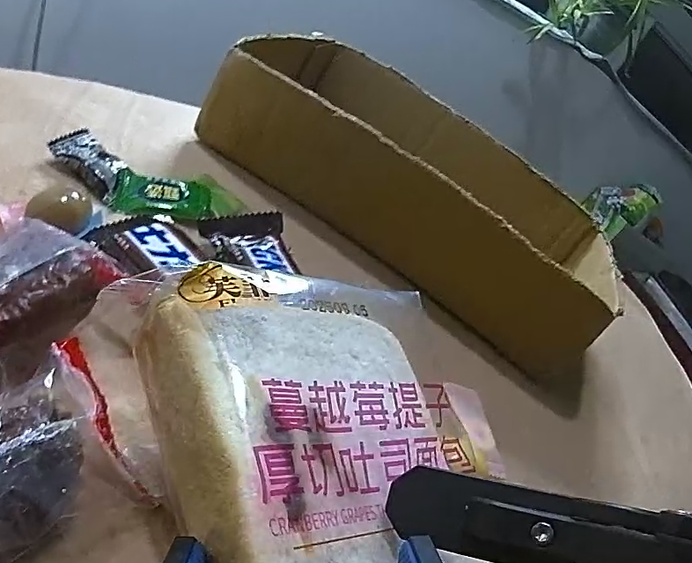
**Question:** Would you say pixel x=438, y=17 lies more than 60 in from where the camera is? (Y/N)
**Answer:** N

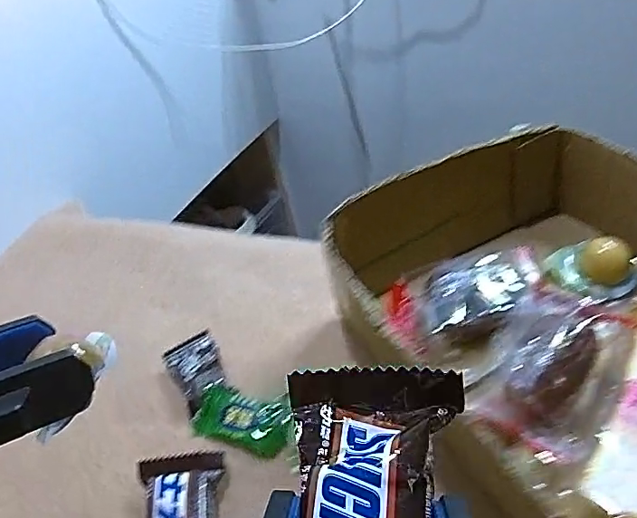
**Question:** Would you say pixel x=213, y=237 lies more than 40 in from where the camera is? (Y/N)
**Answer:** N

